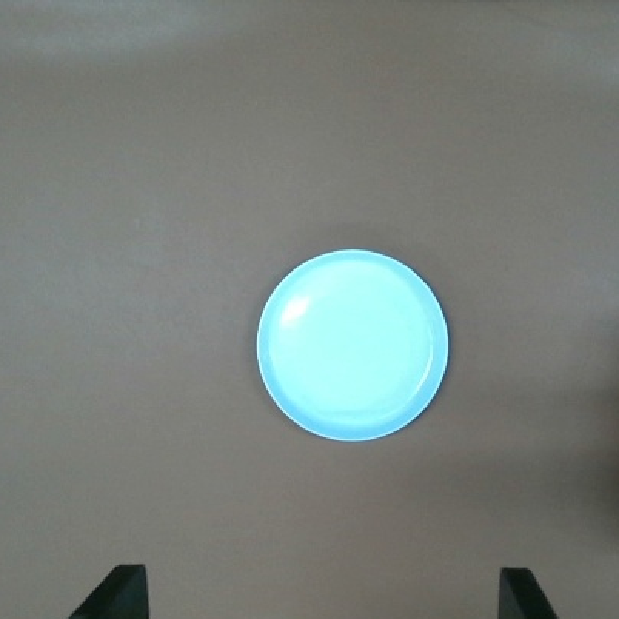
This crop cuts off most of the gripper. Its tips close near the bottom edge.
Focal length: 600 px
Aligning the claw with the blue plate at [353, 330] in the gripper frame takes 0.1 in to the right and 2.7 in up.
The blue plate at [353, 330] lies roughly 17.4 in from the fingertips.
